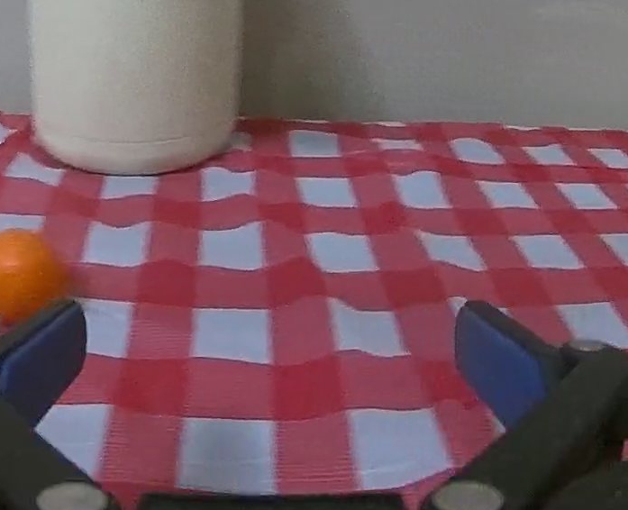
The spot at pixel x=523, y=203 sits 37.9 cm from the camera.
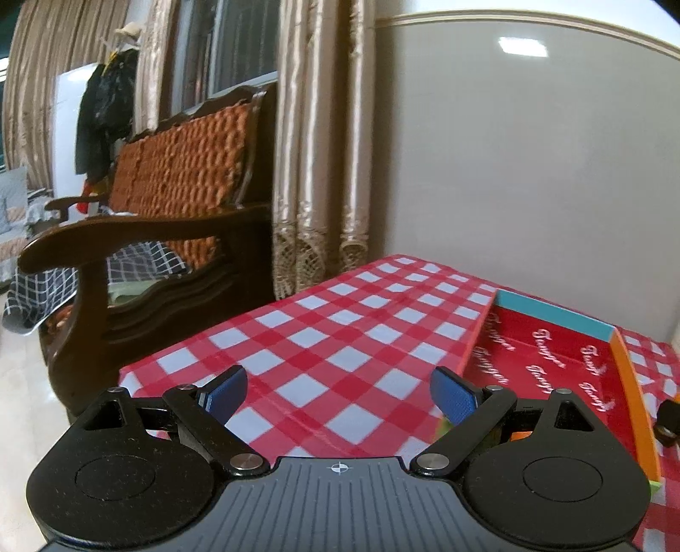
The spot at pixel x=306, y=94 sits 53.5 cm from the camera.
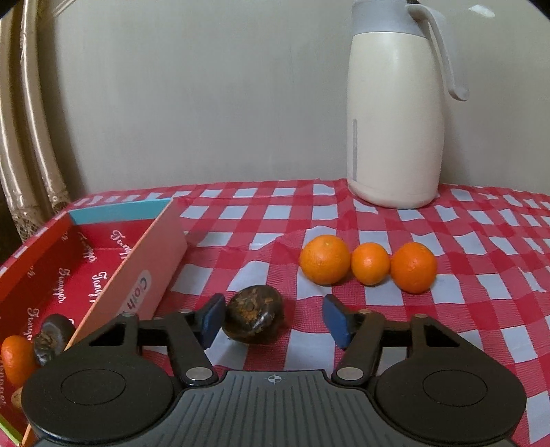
The spot at pixel x=238, y=159 sits 43.1 cm from the camera.
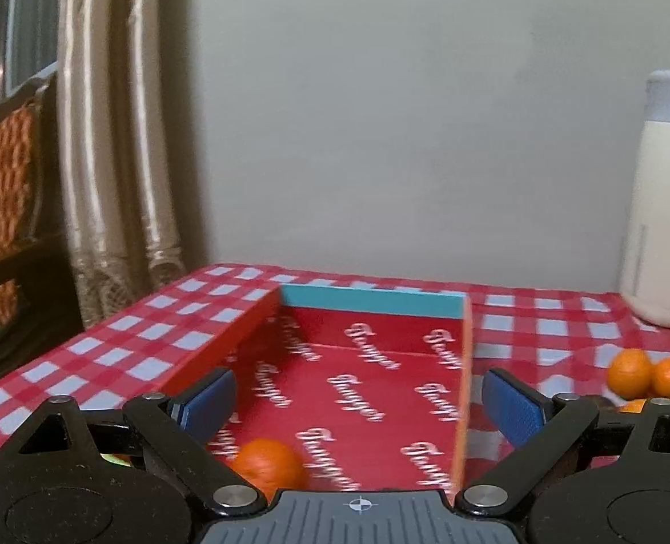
The spot at pixel x=80, y=318 sits 72.0 cm from the camera.
